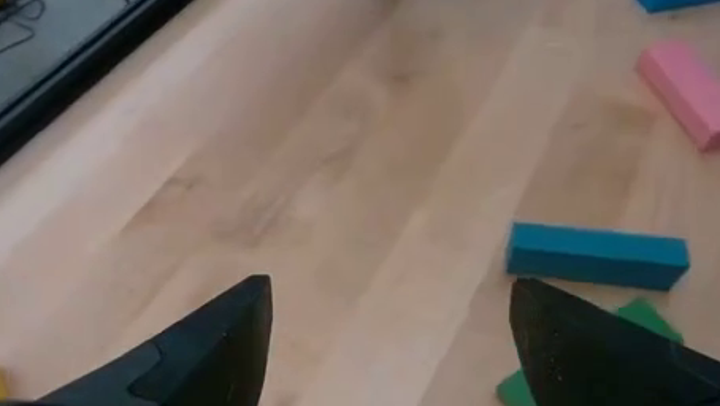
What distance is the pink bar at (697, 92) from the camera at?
28.7 cm.

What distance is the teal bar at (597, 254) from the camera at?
22.5 cm.

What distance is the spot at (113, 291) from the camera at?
26.1 cm.

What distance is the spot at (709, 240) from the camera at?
24.8 cm.

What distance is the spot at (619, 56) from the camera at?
33.0 cm.

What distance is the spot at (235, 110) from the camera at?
33.4 cm.

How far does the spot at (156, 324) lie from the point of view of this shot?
24.7 cm.

